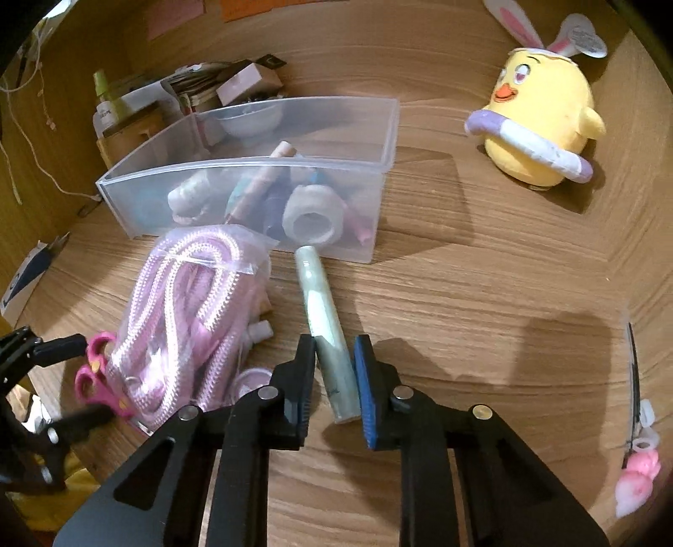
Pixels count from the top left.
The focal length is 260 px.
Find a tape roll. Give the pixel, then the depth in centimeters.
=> (313, 217), 15.0cm
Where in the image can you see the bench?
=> (463, 295)
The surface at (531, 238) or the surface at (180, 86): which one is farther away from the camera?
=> The surface at (180, 86).
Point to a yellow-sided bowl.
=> No yellow-sided bowl in view.
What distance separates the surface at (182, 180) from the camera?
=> 14.4cm.
